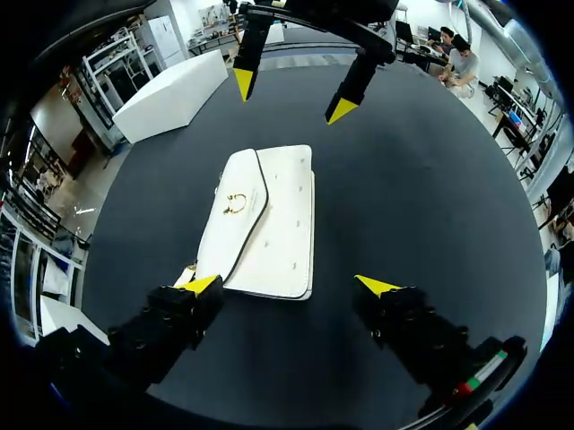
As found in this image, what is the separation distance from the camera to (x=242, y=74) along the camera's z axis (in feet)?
0.486

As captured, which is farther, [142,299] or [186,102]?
[186,102]

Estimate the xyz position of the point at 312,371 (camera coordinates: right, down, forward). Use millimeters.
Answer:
(31, 192, 170)

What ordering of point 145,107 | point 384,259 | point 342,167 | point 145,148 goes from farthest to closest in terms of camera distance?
point 145,148
point 145,107
point 342,167
point 384,259

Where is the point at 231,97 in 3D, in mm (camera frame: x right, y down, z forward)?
(-178, -378, 514)

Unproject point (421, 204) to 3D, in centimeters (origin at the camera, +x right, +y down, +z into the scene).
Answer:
(22.4, -1.5, 25.7)

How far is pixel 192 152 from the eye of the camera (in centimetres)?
39.1

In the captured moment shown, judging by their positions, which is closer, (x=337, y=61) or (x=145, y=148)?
(x=145, y=148)

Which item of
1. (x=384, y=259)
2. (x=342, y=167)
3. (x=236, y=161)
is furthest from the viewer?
(x=342, y=167)

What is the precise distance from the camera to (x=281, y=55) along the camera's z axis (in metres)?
0.763

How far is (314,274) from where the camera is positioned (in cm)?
23.3

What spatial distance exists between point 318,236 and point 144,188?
40.9 cm

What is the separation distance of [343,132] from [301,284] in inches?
12.49

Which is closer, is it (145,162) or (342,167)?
(342,167)

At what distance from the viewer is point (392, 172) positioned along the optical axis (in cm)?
29.4

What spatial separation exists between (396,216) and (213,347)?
0.324 metres

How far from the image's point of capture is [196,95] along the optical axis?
0.466m

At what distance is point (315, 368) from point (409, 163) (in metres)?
0.370

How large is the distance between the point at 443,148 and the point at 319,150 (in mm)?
307

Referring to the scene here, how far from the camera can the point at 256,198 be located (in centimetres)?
22.7

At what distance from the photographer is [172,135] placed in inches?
17.91

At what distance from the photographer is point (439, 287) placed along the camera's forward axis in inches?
7.54

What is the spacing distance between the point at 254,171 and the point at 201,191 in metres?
0.138
